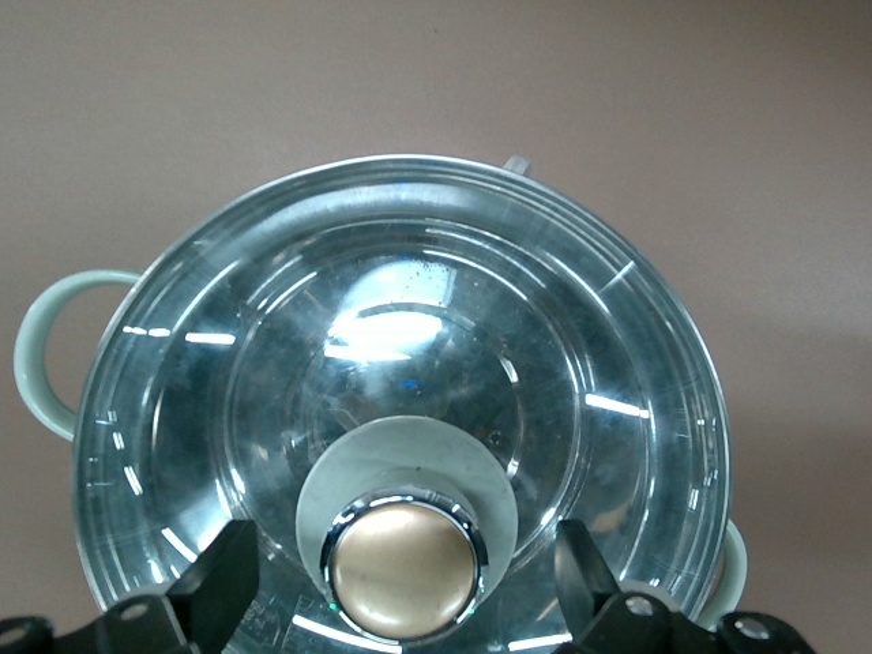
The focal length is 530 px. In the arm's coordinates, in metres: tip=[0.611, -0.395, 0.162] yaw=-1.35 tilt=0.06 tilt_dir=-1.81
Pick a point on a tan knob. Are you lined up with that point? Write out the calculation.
Tan knob: at (403, 566)
Going straight down, the gripper lands at: (407, 532)
Gap right in the picture: about -0.001 m
Gap up in the picture: about 0.004 m
Picture right, in the arm's axes = (cos(yaw), sin(yaw)) = (cos(-1.35), sin(-1.35)) = (0.219, -0.976)
Picture up, in the arm's axes = (-sin(yaw), cos(yaw)) = (0.976, 0.219)
Move = gap right * picture right + gap up * picture up = -0.001 * (0.219, -0.976) + 0.004 * (0.976, 0.219) = (0.004, 0.002) m
Goal = tip + move = (0.611, -0.395) + (0.004, 0.002) = (0.615, -0.393) m
Length of the move = sqrt(0.004^2 + 0.002^2) = 0.004 m
Lined up (within 0.02 m)? 0.004 < 0.02, so yes
